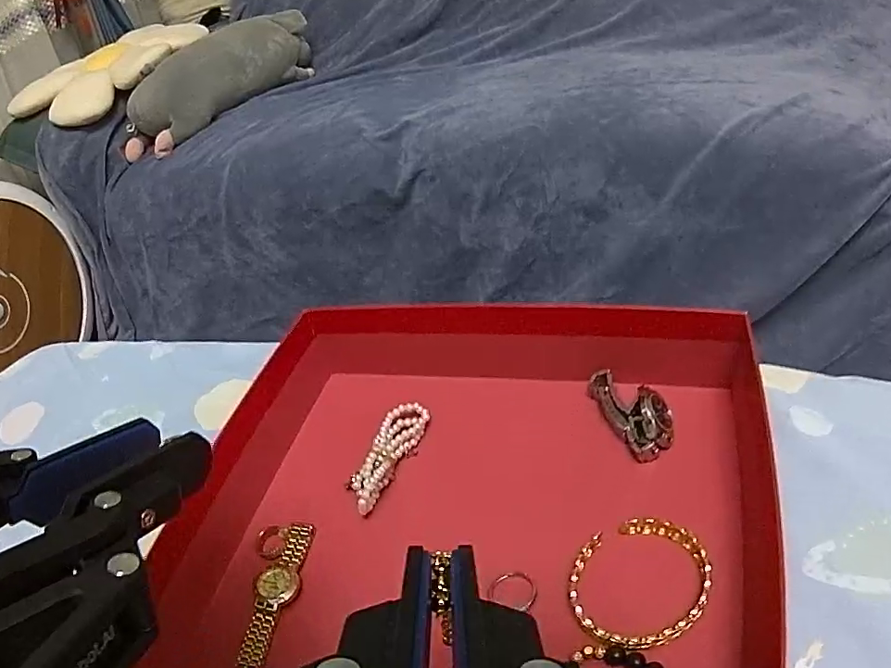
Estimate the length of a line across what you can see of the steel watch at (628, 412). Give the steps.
Actual size ≈ 2.8 cm
Edge pixels: (609, 427), (657, 392)
Apparent size = √((657 − 609)² + (427 − 392)²) = 59 px
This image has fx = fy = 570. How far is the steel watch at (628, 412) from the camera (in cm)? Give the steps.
Distance from the camera = focal length × actual size ÷ apparent size = 570 × 2.8 ÷ 59 = 27.1 cm
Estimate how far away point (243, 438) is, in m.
0.273
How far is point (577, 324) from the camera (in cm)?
27.3
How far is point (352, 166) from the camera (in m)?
0.766
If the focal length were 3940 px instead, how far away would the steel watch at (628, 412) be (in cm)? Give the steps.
Distance from the camera = focal length × actual size ÷ apparent size = 3940 × 2.8 ÷ 59 = 187.0 cm
